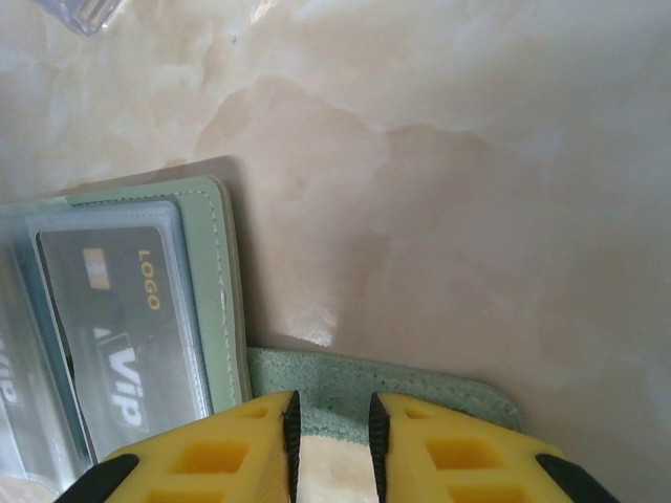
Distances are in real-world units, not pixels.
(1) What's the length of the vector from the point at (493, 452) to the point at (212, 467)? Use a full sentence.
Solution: The point at (493, 452) and the point at (212, 467) sit about 4.7 cm from each other.
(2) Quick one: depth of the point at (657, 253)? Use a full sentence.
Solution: The camera sees the point at (657, 253) at a depth of 6.5 cm.
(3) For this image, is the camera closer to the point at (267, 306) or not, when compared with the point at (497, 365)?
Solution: no
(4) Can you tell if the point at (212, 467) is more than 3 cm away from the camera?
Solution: yes
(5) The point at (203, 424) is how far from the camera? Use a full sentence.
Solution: The point at (203, 424) sits 7.3 cm from the camera.
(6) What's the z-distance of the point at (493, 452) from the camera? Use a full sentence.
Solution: In camera coordinates, the point at (493, 452) has a depth of 6.4 cm.
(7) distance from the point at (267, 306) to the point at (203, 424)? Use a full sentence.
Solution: The vector from the point at (267, 306) to the point at (203, 424) has a length of 3.3 cm.
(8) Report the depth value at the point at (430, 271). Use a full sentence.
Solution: In this image, the depth of the point at (430, 271) is roughly 8.1 cm.
